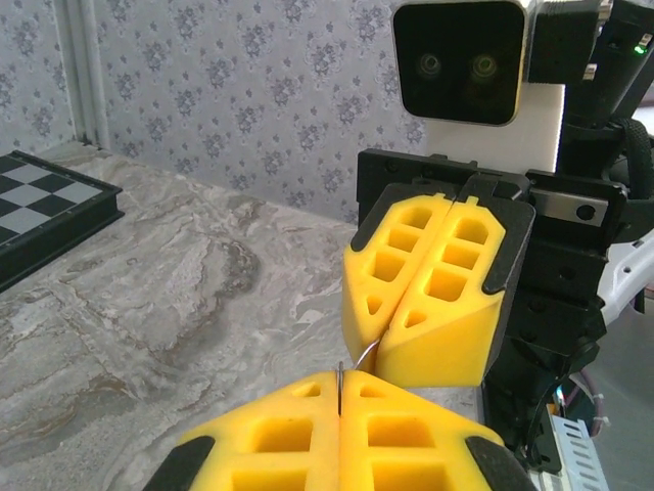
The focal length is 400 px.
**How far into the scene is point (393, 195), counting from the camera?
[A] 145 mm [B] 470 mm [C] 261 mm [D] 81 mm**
A

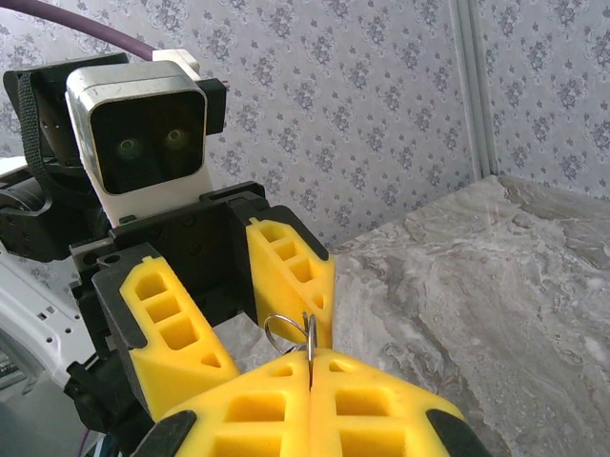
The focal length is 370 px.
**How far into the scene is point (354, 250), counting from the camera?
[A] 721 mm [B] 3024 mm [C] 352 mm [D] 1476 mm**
A

